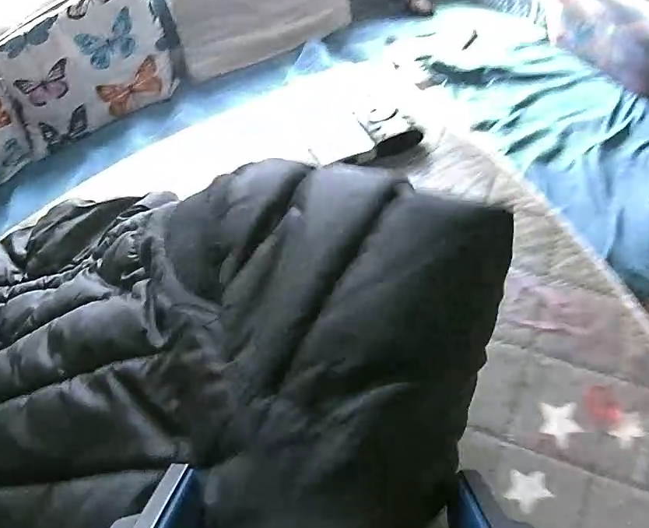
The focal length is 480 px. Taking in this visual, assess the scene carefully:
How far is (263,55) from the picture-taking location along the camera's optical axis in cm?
132.9

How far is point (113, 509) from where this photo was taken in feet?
0.431

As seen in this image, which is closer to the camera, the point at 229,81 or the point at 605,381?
the point at 605,381

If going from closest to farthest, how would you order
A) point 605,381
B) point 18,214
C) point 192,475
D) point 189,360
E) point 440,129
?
point 192,475
point 189,360
point 605,381
point 440,129
point 18,214

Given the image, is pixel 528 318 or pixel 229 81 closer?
pixel 528 318

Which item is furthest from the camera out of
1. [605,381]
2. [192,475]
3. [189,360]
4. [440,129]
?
[440,129]

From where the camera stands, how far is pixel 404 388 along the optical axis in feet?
0.395

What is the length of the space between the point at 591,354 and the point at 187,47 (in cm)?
139.2

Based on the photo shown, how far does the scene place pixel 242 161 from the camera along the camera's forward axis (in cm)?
40.2

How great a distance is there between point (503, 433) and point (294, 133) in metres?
0.303

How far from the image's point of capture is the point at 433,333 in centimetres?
12.7

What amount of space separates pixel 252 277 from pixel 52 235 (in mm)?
208

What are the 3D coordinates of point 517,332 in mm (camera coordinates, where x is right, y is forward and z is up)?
(104, 243, -34)

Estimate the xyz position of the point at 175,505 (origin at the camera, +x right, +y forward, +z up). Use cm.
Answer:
(-3.4, 9.4, -5.3)

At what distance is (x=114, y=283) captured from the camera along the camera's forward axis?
0.210 metres

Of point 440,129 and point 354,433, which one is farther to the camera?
point 440,129

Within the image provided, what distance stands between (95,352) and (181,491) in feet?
0.310

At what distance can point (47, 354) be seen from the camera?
0.182 metres

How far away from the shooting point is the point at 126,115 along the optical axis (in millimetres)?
1321

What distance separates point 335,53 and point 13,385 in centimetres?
121.2

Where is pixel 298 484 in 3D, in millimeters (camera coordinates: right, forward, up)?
(-7, 113, -56)

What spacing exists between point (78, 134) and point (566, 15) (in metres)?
1.402

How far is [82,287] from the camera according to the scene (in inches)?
8.58
